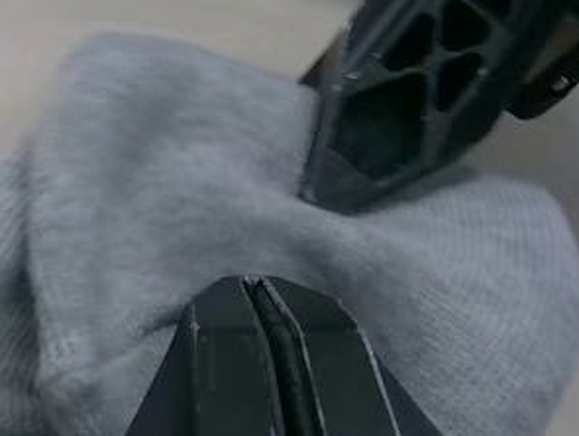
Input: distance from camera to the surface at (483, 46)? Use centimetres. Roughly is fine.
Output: 15 cm
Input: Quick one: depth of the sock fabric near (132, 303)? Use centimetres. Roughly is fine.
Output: 9 cm
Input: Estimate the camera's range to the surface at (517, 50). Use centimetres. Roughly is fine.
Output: 15 cm
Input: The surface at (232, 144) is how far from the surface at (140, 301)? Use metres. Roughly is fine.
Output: 0.03 m
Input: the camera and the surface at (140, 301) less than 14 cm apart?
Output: Yep
